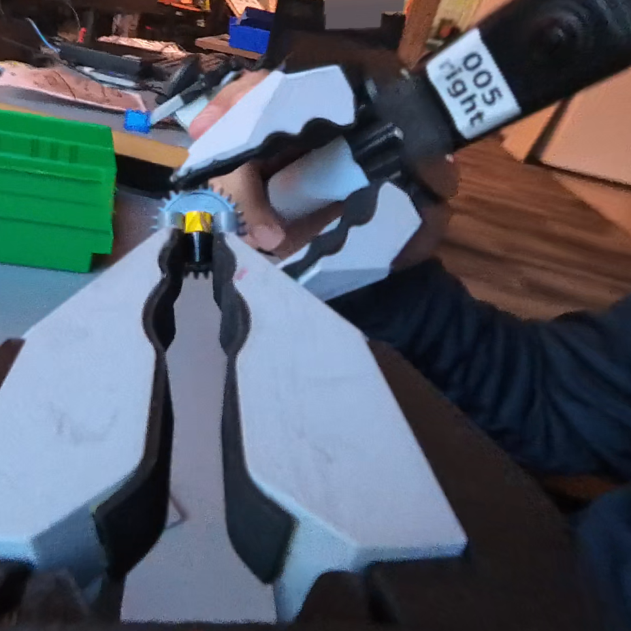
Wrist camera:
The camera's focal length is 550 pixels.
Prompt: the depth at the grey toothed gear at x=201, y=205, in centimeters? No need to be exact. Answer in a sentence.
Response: The estimated depth of the grey toothed gear at x=201, y=205 from the camera is 14 cm.

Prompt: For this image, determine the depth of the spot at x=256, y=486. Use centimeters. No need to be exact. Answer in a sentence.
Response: In camera coordinates, the spot at x=256, y=486 has a depth of 7 cm.

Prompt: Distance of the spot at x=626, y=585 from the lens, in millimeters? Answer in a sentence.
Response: The spot at x=626, y=585 appears at a camera distance of 323 mm.

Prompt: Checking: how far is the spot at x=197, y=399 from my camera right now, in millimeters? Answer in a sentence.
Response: Seen from the camera, the spot at x=197, y=399 lies at a depth of 403 mm.

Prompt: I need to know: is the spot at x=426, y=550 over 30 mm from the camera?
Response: yes

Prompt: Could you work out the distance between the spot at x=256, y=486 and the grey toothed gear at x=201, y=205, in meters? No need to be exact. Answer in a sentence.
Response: Going straight from the spot at x=256, y=486 to the grey toothed gear at x=201, y=205 covers 0.09 m.

